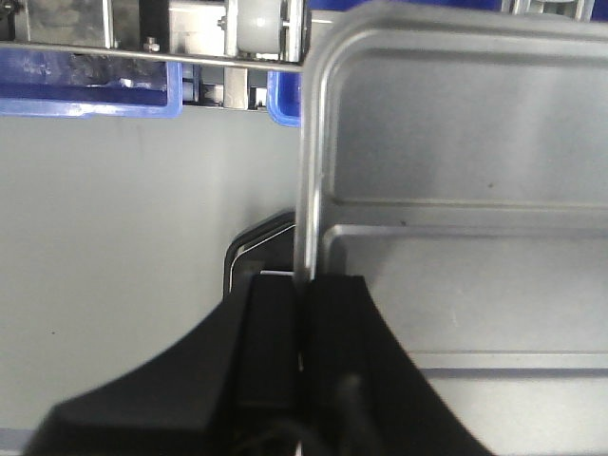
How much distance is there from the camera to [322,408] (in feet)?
0.250

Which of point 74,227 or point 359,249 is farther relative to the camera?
point 74,227

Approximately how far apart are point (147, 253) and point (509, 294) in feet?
2.889

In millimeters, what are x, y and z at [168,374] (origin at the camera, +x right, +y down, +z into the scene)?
(-19, 26, 74)

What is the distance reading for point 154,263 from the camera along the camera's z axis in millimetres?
948

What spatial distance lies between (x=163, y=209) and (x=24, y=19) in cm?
70.6

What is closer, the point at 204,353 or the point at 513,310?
the point at 204,353

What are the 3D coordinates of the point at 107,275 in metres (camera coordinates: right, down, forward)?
(-0.378, 0.137, 0.958)

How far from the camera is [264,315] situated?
10.0cm

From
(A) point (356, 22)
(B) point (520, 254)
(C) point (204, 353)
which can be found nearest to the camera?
(C) point (204, 353)

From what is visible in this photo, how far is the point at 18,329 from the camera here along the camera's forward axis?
3.523ft

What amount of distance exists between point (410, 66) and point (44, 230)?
1.006 metres

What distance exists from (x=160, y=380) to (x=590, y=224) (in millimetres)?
134

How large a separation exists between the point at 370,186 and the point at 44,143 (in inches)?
38.87

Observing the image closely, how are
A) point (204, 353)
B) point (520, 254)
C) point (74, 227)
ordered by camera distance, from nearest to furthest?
point (204, 353) → point (520, 254) → point (74, 227)

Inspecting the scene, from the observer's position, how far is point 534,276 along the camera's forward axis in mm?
144

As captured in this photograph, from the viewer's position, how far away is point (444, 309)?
0.143 meters

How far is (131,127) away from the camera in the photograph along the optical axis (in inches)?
38.99

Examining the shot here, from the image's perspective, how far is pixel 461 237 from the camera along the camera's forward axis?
135mm

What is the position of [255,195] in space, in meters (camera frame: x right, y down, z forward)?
(-0.081, -0.029, 1.006)

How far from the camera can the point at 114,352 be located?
1.054 m

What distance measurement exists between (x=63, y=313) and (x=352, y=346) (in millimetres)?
1046
